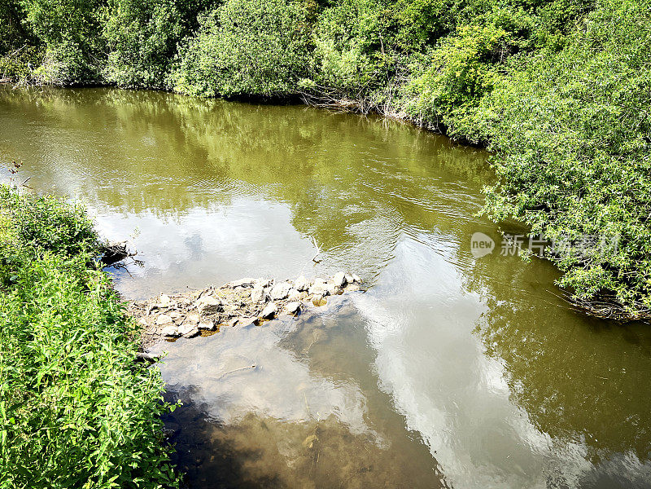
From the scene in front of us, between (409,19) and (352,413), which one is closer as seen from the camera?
(352,413)

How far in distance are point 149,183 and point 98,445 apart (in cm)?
1283

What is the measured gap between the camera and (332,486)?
5.48m

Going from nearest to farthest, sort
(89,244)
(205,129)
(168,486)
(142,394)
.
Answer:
(142,394) → (168,486) → (89,244) → (205,129)

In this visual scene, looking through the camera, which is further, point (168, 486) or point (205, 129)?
point (205, 129)

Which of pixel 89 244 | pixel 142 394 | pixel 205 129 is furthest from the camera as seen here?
pixel 205 129

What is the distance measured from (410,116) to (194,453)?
70.3ft

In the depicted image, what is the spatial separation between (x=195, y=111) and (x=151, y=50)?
833 cm

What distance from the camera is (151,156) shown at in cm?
1791

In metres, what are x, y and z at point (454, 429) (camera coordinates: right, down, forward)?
(2.16, 3.08, 6.55)

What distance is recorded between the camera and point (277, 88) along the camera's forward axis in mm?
26672

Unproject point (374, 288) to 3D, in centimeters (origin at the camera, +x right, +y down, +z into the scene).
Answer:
(123, 111, 980)

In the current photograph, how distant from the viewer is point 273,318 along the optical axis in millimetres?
8586

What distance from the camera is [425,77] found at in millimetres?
20328

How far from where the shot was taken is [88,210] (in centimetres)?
1275

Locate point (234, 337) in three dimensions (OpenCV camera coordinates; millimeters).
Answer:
(-1858, 1891, 8031)

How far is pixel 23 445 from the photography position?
12.1 feet

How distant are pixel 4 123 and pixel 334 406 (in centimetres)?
2428

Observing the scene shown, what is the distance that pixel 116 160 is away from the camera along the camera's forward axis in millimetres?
17031

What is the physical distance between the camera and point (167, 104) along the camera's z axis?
90.9 feet

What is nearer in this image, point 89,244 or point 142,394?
point 142,394

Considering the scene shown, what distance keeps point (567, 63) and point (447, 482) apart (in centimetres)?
1451

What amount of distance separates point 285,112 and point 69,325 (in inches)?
940
